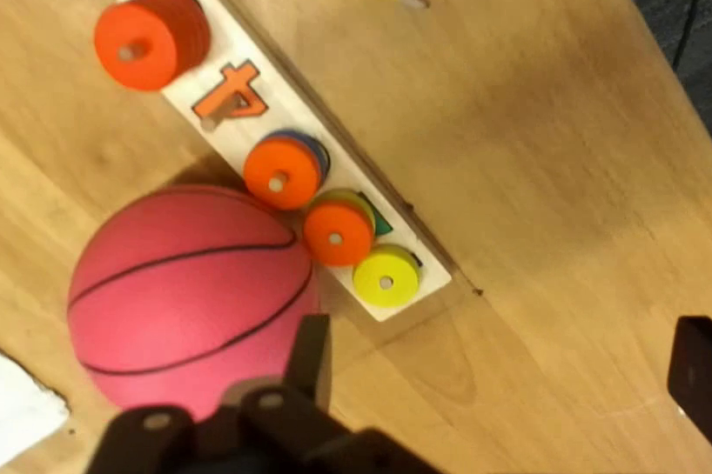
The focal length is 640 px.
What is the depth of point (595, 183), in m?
0.331
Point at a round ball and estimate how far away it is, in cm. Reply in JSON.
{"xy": [192, 296], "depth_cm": 26.5}
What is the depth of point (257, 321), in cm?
27.6
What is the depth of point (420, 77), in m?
0.313
